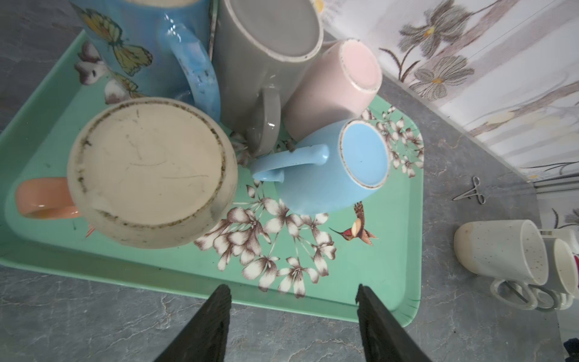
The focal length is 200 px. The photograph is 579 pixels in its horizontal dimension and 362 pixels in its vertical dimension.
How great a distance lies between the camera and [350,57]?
0.598ft

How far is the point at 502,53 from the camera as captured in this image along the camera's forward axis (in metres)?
0.361

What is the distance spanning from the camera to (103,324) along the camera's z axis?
15.6 cm

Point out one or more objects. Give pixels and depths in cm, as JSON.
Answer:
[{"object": "green tray", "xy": [388, 245], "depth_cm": 29.8}]

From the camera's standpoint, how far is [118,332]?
0.158 m

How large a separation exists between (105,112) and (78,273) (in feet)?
0.389

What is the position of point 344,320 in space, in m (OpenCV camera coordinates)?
(0.059, 0.162, 0.247)

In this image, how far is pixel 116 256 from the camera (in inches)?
6.46

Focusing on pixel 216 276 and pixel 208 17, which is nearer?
pixel 208 17

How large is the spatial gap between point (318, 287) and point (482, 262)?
29.7 centimetres

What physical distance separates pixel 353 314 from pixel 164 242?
0.327 ft

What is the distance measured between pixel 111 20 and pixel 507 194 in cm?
78.0

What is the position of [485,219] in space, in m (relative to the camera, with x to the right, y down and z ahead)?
(0.423, 0.084, 0.450)

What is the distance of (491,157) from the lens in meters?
0.525

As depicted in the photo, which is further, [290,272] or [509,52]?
[509,52]

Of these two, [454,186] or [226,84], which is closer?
[226,84]

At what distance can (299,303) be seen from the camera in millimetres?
217

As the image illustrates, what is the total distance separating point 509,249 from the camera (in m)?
0.301
